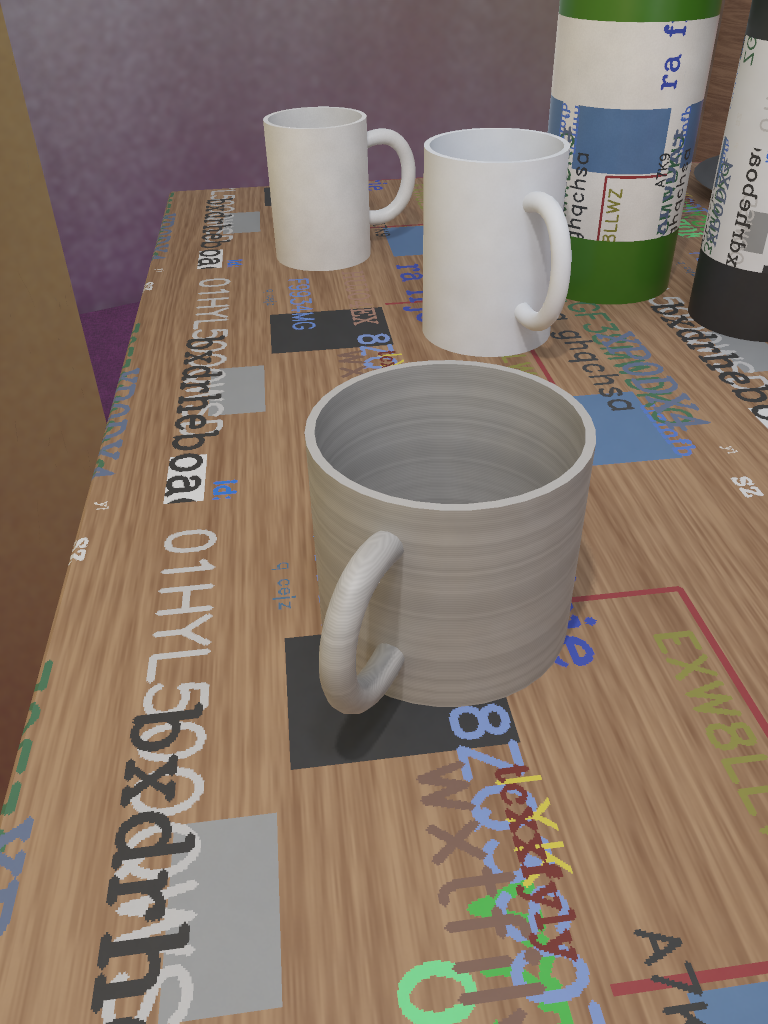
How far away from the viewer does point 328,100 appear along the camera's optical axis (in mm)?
2885

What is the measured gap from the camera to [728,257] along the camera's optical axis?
46.7cm

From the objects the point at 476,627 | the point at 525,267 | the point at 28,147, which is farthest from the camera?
the point at 28,147

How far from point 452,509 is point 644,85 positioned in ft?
1.142

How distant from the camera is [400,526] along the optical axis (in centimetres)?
22.9

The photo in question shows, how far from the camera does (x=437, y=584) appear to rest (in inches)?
9.39

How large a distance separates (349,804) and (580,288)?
1.273ft

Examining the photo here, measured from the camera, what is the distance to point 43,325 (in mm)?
697

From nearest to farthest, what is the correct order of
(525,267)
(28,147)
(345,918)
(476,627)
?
(345,918)
(476,627)
(525,267)
(28,147)

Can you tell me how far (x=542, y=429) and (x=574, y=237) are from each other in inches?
10.74

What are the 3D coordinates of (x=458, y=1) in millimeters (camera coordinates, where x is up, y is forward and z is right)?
(1797, 2932, 262)

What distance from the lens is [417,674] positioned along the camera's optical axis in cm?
26.3

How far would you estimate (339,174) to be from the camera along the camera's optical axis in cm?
54.9

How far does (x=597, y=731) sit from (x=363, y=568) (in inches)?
3.91

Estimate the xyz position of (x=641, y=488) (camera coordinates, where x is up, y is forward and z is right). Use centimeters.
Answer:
(1.0, 36.6, 11.3)

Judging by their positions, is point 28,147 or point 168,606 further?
point 28,147

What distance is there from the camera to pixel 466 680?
263mm

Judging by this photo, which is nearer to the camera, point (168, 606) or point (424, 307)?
point (168, 606)

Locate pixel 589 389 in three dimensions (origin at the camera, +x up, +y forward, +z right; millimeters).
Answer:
(65, 439, 108)

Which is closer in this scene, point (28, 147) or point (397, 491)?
point (397, 491)

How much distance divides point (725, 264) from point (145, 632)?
374mm

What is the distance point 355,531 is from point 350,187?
1.278 feet

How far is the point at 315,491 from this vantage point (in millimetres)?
252
